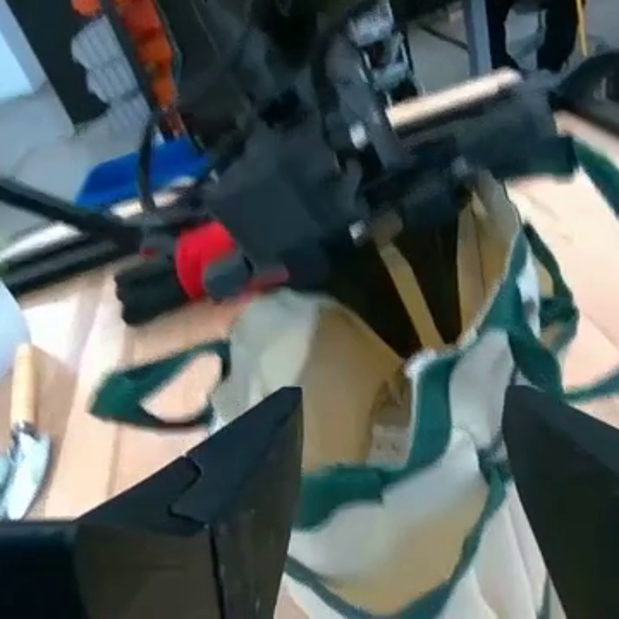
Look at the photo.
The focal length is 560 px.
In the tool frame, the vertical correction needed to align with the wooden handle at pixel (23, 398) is 6.2 inches down.
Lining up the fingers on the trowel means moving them 9.5 inches to the left and 7.0 inches down.
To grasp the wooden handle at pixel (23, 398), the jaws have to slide left.
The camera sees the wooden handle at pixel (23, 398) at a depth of 16.8 inches.
